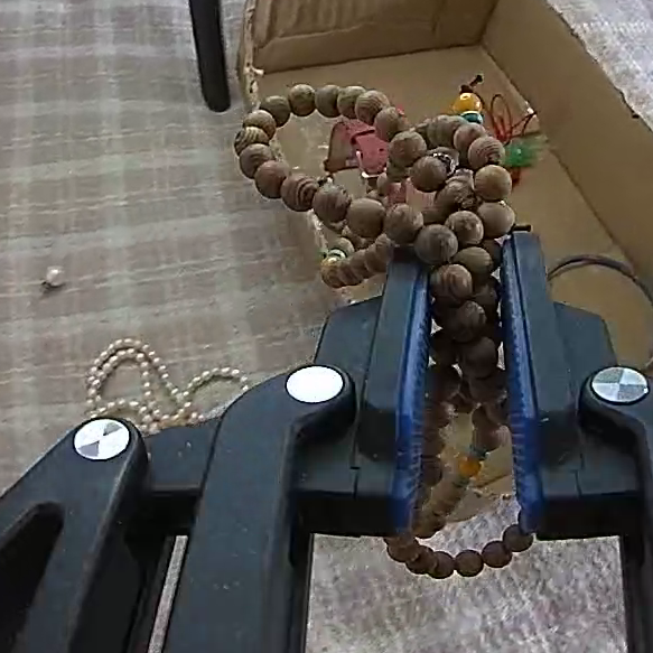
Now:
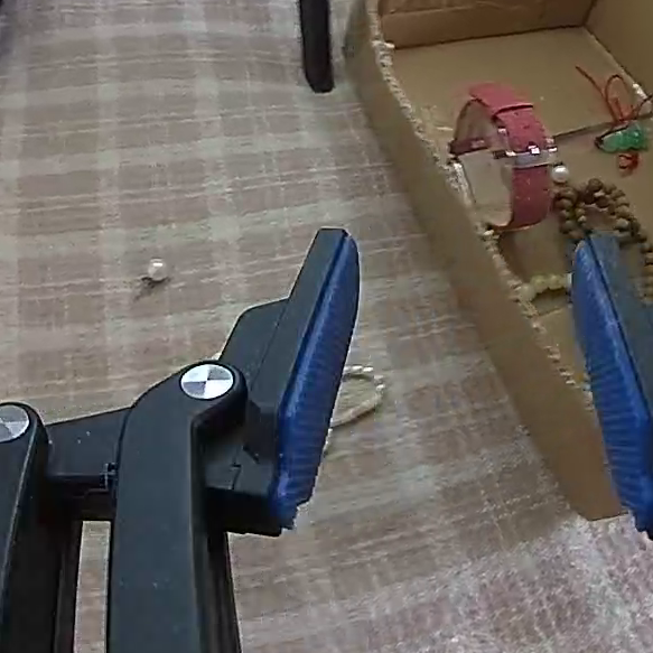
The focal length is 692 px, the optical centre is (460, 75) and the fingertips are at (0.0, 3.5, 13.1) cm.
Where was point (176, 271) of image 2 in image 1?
[73, 277]
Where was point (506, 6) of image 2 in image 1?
[396, 26]
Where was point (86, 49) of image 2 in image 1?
[7, 71]
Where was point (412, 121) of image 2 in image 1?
[288, 140]
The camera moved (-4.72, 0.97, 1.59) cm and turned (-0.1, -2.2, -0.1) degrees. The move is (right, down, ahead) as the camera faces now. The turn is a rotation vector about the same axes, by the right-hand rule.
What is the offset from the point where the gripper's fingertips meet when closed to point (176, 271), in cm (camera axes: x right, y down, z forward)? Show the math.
Match in image 1: (73, 277)
Lens distortion: too large to triangulate
Depth ≈ 24.9 cm
Right of the camera ≈ -11.2 cm
Down from the camera ≈ 7.8 cm
Offset = (right, down, depth) - fingertips = (-11.2, 7.8, 24.9) - (0.0, 3.5, 13.1) = (-11.2, 4.3, 11.8) cm
If I closed now, would that point be between the fingertips? no
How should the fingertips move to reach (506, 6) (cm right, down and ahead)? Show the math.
Match in image 1: (396, 26)
Lens distortion: small
Corrected for the turn = (396, 26) rotated by (0.1, 2.2, 0.1) degrees = (423, 25)
Parallax in x = 423 - 506 = -83 px
Pixels from centre = 423 - 460 = -37 px
Depth = (focal length * move right - pixels from centre * move ahead) / parallax = (692 * (-4.72) - (-37) * 1.59) / (-83) = (-3266.24 - (-58.83)) / (-83) = -3207.41 / (-83) = 38.6 cm
Right of the camera = (x - centre x) * depth / focal length = (506 - 460) * 38.6 / 692 = 2.6 cm
Down from the camera = (y - centre y) * depth / focal length = (6 - 75) * 38.6 / 692 = -3.8 cm
Offset = (right, down, depth) - fingertips = (2.6, -3.8, 38.6) - (0.0, 3.5, 13.1) = (2.6, -7.3, 25.5) cm
If I closed now, would that point be between the fingertips? no
